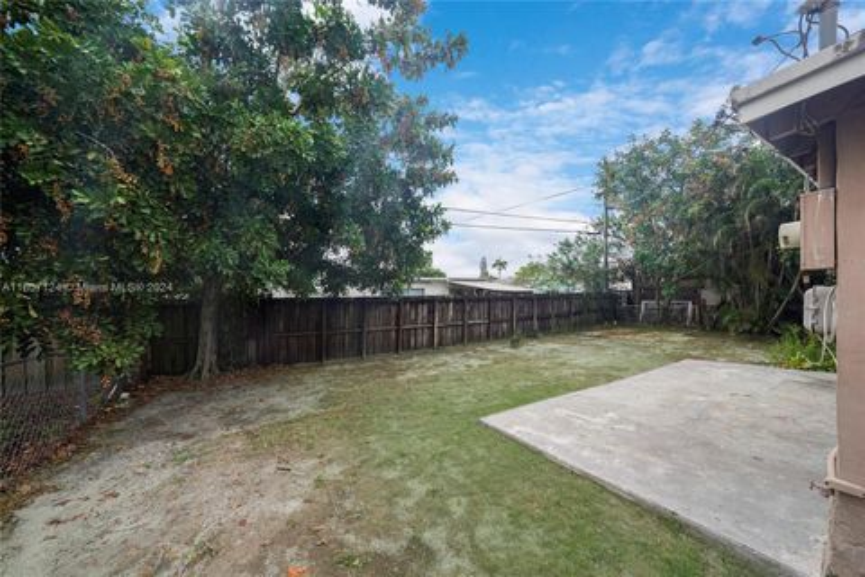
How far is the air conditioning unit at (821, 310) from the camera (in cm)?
230.3
